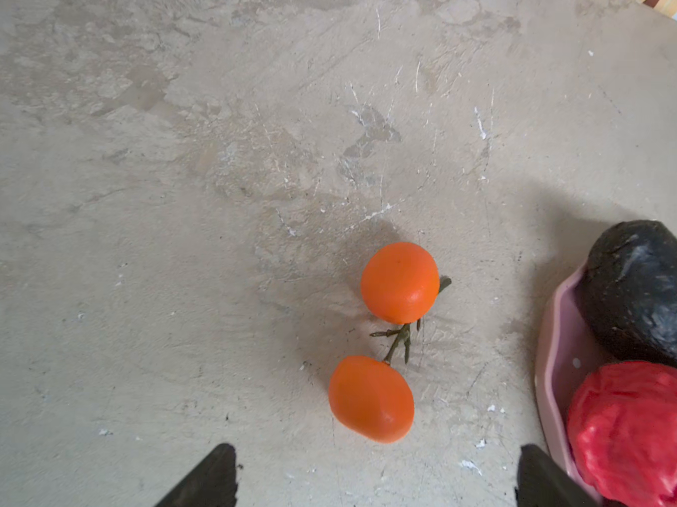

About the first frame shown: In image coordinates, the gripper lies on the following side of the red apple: left.
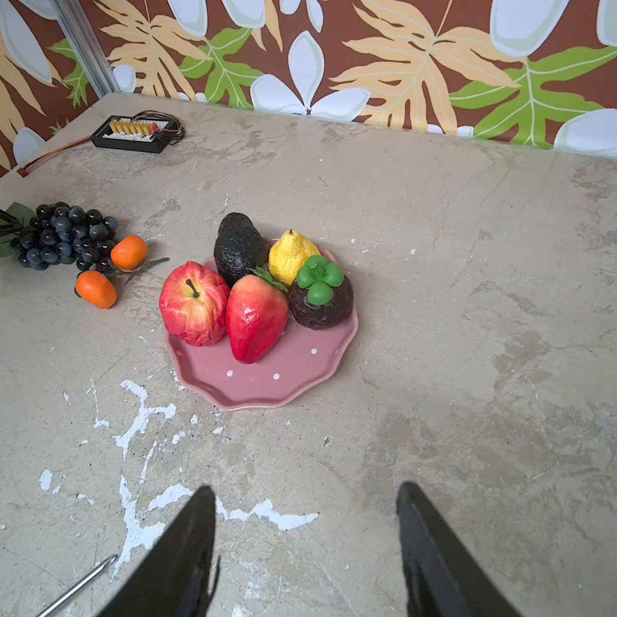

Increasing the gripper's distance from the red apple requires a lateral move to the right.
